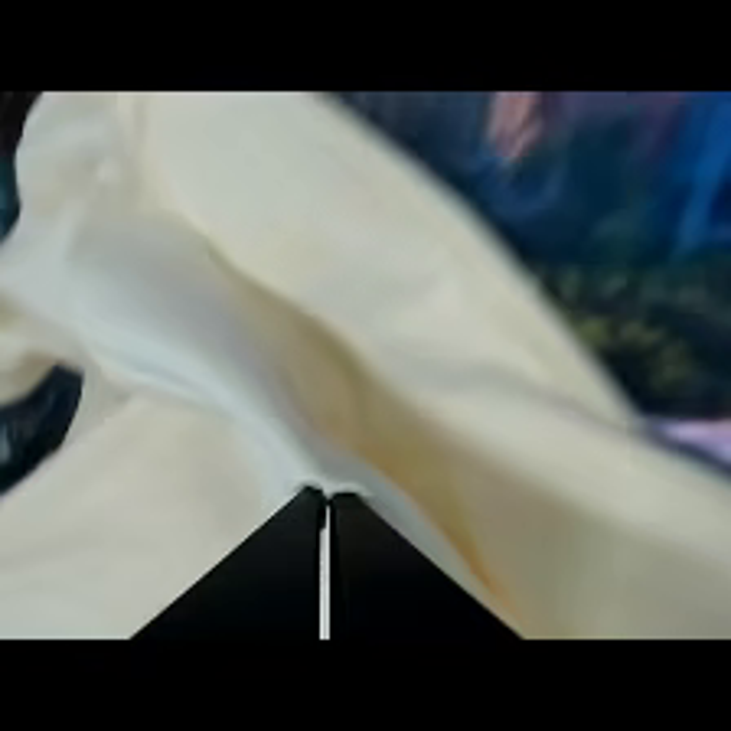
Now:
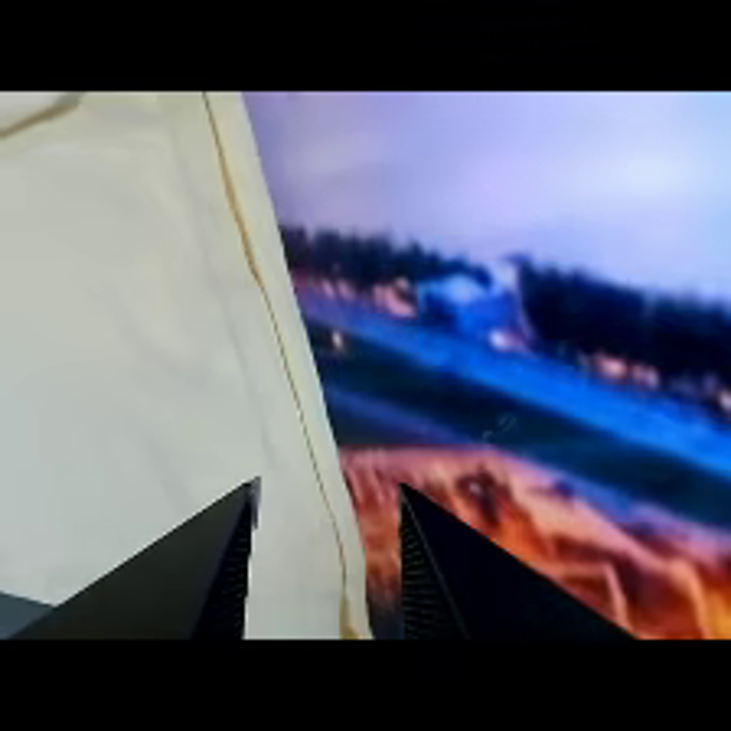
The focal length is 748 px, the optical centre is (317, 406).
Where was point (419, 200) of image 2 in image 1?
out of view
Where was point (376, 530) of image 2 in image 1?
out of view
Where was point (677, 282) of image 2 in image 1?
out of view
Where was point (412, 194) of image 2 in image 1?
out of view
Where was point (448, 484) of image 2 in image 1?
out of view
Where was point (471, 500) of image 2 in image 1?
out of view
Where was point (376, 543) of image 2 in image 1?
out of view
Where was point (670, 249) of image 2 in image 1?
out of view
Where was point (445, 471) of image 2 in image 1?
out of view
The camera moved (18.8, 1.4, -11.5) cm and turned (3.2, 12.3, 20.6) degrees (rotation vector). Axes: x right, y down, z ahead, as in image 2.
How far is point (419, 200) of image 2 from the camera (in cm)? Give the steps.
Match in image 1: out of view, so can't triangulate
Depth: about 22.8 cm
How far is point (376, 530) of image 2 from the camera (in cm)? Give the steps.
Match in image 1: out of view, so can't triangulate
Depth: about 28.1 cm
